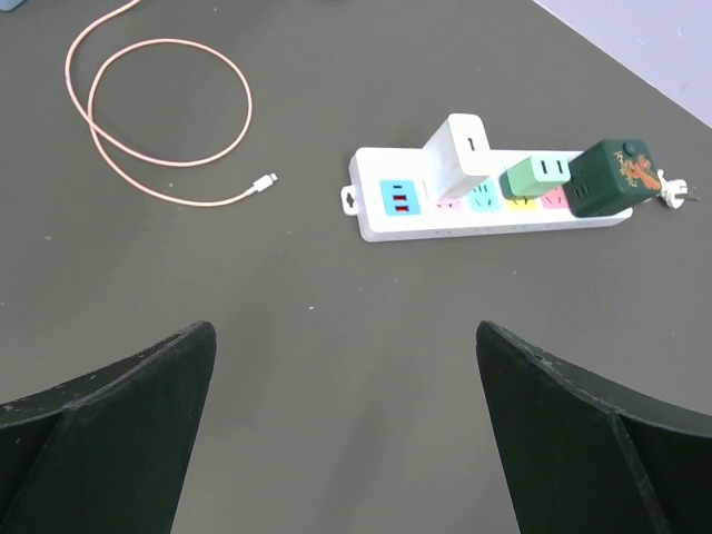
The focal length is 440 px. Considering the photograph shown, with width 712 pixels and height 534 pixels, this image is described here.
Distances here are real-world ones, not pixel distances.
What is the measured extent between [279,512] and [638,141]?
440mm

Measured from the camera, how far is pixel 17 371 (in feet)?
0.911

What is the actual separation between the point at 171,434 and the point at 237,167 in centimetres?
28.9

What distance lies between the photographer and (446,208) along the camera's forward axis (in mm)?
386

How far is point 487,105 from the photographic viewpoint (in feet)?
1.570

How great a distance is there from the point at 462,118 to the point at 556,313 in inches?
8.38

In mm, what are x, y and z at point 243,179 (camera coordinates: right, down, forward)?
(-94, -76, 364)

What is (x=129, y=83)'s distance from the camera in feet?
1.173

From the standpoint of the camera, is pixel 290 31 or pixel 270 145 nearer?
pixel 270 145

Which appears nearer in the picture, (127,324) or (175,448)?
(175,448)

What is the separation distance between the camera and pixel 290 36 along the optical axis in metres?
0.423

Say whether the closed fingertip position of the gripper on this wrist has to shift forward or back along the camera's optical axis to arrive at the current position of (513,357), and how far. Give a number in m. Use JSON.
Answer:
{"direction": "back", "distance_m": 0.033}

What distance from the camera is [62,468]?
0.071 meters

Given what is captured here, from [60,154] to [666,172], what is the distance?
0.651 metres

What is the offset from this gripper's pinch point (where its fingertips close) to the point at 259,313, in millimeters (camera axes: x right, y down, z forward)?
(-71, 13, 188)

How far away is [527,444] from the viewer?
0.348 ft

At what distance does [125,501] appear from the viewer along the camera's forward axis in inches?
3.56

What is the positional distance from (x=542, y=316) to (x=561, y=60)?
34.2cm

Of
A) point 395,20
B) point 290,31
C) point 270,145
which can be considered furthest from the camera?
point 395,20

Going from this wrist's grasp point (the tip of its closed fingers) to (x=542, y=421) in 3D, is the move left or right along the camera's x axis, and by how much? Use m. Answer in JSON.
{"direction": "right", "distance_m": 0.046}

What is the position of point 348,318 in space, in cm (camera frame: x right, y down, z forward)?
(-0.6, 3.9, 35.8)

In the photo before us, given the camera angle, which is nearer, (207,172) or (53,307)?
(53,307)

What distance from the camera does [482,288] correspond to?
407 millimetres

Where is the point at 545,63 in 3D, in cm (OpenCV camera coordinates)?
(23.4, -25.4, 53.1)

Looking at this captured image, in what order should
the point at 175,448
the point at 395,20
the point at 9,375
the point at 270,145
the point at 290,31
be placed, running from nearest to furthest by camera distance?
1. the point at 175,448
2. the point at 9,375
3. the point at 270,145
4. the point at 290,31
5. the point at 395,20

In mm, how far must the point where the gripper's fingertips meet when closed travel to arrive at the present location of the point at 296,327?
199
